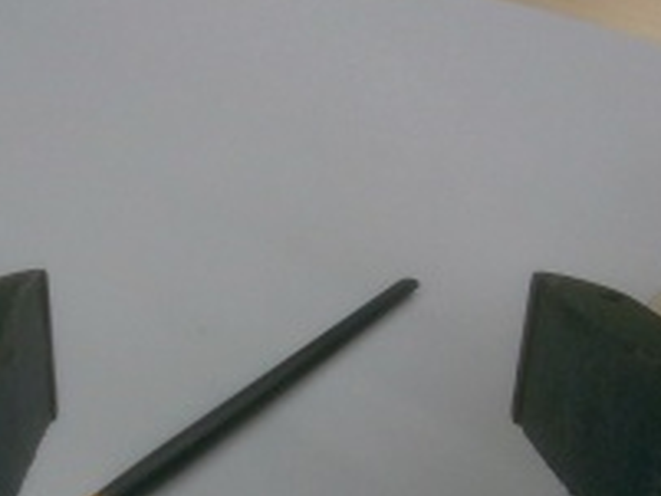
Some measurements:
> Point to the brush handle.
(244,399)
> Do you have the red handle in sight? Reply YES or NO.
NO.
